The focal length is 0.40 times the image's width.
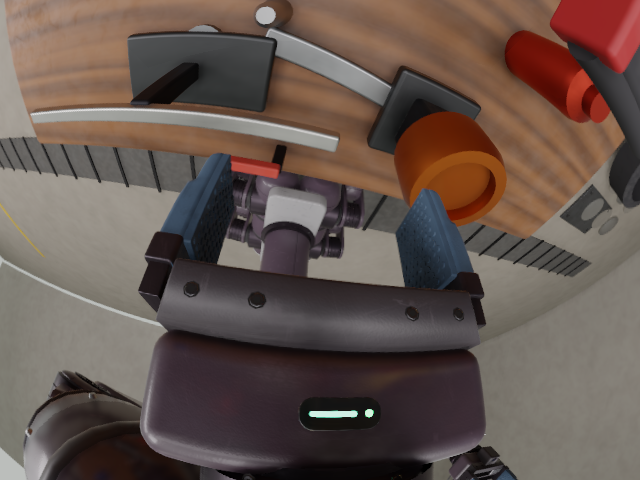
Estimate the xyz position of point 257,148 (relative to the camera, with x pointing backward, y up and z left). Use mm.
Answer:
(-352, 135, 92)

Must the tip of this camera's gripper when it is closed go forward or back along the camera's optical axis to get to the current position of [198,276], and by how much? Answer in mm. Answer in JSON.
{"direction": "back", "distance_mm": 67}

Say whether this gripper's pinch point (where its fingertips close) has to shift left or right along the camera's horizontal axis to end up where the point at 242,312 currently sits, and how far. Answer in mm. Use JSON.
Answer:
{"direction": "left", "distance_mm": 21}

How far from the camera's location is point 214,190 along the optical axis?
0.094m

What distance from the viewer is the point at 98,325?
451.1cm

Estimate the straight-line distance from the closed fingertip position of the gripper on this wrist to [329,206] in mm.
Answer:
714

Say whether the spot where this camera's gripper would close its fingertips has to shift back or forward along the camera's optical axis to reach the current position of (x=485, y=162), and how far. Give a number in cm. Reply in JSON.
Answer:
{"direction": "forward", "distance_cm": 4.7}

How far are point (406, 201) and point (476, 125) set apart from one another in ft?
0.343

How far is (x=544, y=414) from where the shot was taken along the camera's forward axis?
2.870m

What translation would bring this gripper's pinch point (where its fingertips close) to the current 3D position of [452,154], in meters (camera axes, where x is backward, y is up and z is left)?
(-0.046, 0.046, -0.103)

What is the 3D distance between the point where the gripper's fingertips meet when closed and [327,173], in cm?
27.2

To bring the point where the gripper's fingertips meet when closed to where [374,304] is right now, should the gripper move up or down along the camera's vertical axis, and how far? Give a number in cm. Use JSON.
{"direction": "down", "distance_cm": 4.0}

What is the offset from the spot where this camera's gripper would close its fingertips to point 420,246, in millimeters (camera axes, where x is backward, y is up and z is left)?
(12, -25, -47)

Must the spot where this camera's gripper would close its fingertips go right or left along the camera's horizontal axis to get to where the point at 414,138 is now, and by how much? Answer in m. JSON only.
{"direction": "right", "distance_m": 0.084}

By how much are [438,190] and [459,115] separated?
3.06 inches

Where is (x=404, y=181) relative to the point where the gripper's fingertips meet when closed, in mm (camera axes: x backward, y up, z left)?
(-89, 31, -75)

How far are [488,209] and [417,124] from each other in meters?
0.113

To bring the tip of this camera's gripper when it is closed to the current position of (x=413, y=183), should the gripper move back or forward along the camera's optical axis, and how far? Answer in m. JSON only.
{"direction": "forward", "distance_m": 0.076}

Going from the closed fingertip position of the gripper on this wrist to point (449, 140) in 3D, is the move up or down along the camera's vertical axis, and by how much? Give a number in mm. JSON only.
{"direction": "up", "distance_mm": 59}

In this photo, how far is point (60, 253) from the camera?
2.509m
